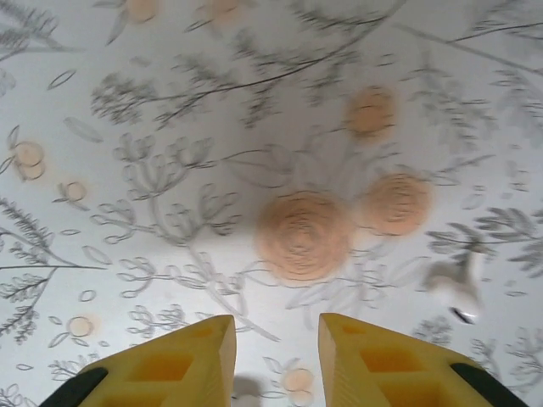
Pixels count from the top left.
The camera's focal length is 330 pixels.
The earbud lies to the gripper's right.
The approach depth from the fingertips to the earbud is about 0.046 m.
